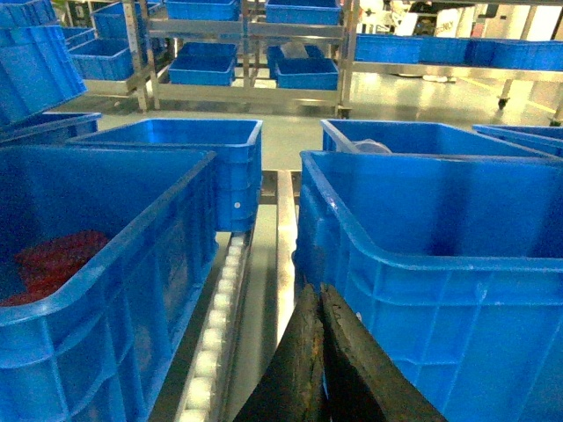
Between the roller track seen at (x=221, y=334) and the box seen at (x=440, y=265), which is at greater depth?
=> roller track
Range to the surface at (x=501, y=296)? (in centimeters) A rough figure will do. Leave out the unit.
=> 22
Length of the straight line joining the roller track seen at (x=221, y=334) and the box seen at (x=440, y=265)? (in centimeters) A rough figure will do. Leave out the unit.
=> 29
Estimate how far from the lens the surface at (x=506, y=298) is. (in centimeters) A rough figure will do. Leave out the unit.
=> 22
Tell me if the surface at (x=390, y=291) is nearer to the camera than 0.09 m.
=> nope
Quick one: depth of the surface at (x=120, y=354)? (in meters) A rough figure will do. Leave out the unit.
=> 0.25
